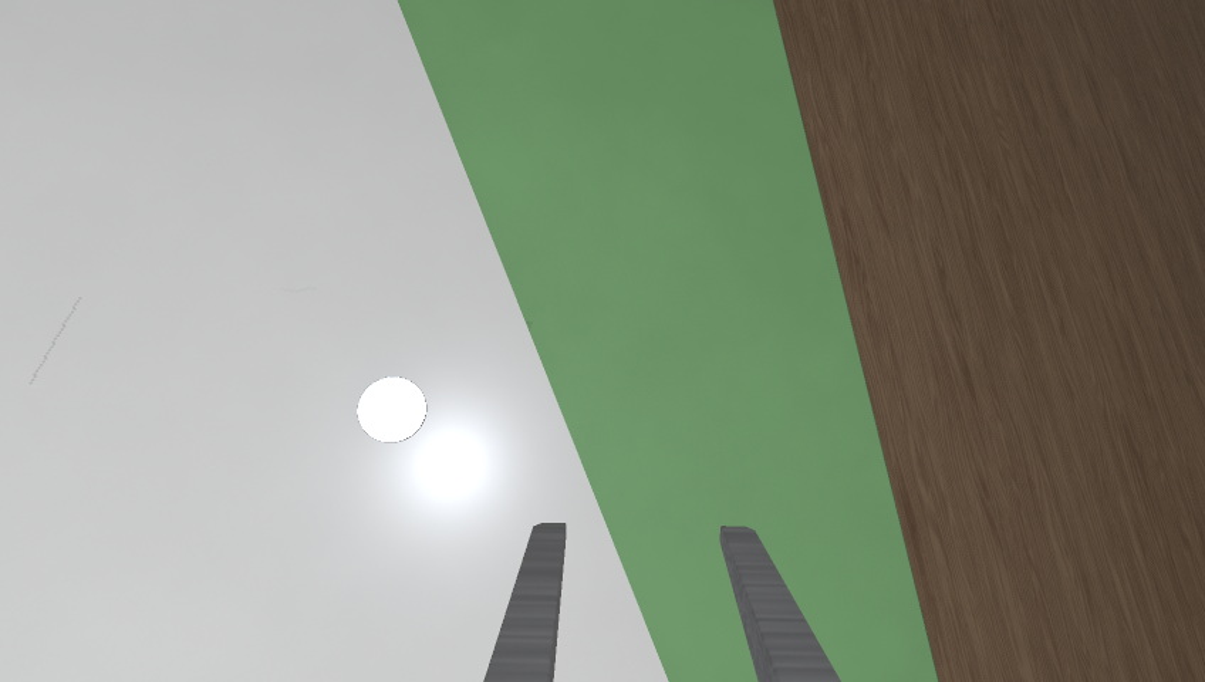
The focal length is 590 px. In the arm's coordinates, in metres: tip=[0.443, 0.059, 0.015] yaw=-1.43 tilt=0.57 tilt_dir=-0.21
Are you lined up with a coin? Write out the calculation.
Coin: at (391, 409)
Spot straight below the gripper: (577, 511)
Gap right in the picture ≈ -0.060 m
Gap up in the picture ≈ 0.031 m
Picture right, in the arm's axes = (cos(yaw), sin(yaw)) = (cos(-1.43), sin(-1.43)) = (0.140, -0.990)
Picture up, in the arm's axes = (-sin(yaw), cos(yaw)) = (0.990, 0.140)
Move = gap right × picture right + gap up × picture up = -0.060 × (0.140, -0.990) + 0.031 × (0.990, 0.140) = (0.022, 0.064) m
Target = tip + move = (0.443, 0.059) + (0.022, 0.064) = (0.465, 0.123) m
Length of the move = √(0.022² + 0.064²) = 0.068 m
Lined up (within 0.02 m)? 0.068 ≥ 0.02, so no
